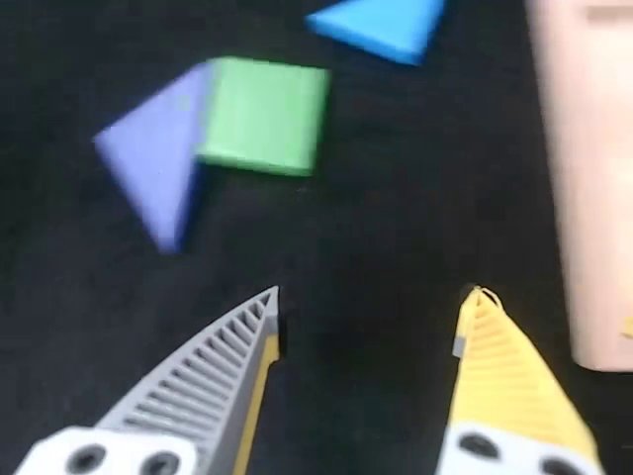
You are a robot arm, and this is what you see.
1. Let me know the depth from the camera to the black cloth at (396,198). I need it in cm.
~15.5cm
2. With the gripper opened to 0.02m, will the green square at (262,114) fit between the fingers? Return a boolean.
false
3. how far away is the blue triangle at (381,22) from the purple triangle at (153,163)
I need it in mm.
~92mm
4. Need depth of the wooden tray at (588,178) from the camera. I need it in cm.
~14.8cm
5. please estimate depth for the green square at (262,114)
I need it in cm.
~15.2cm
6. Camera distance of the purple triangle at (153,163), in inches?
~6.2in
